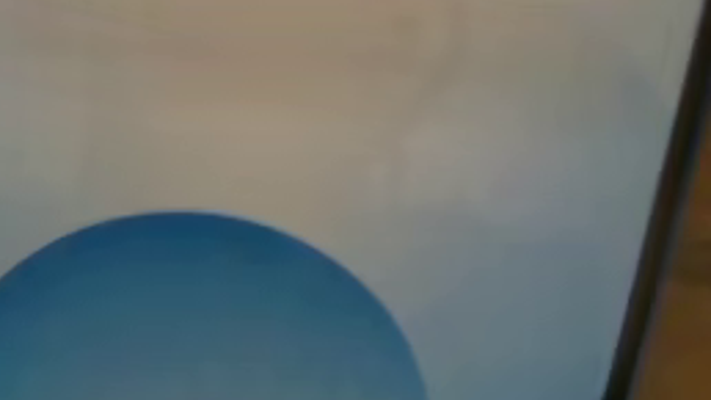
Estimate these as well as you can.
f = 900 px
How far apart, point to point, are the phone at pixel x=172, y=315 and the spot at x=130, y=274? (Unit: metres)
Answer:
0.005 metres
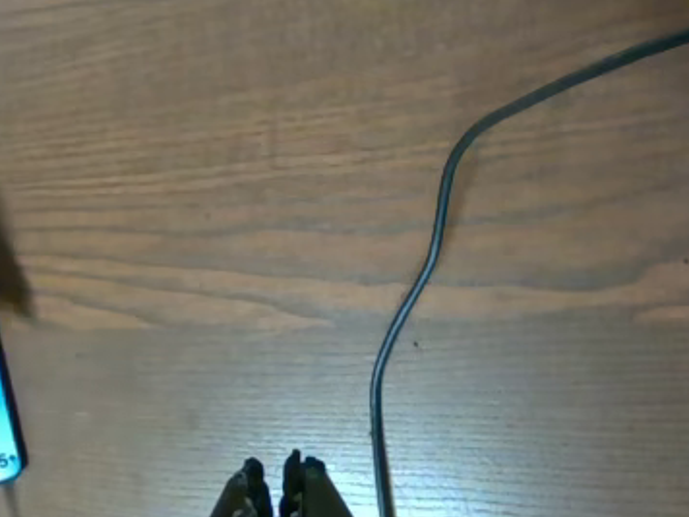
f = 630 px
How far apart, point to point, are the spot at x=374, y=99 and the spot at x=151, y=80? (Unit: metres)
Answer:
0.131 metres
